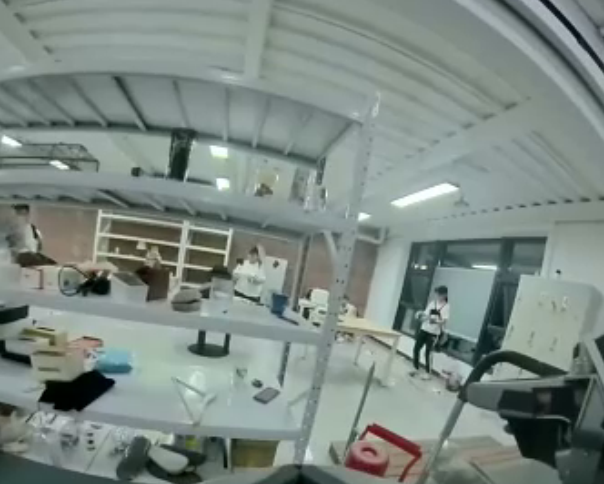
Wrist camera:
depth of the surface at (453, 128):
2.49 m
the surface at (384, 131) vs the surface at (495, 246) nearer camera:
the surface at (384, 131)
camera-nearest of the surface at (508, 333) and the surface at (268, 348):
the surface at (508, 333)
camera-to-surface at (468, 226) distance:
4.33 m
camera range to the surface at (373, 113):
1.04 m
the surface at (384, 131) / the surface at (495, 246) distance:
2.79 m
